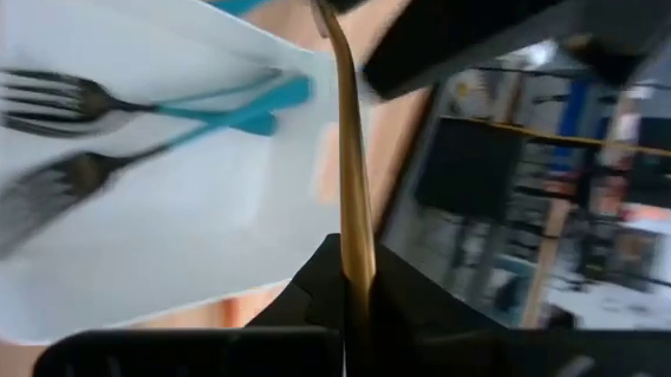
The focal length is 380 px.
the spot at [566, 128] camera range (inches):
140.2
3D distance between the spot at [566, 128] and the spot at [572, 222] (inches):
47.2
camera depth of the spot at [265, 136] (inches):
11.4
estimated depth of the spot at [75, 30] (inches):
6.9
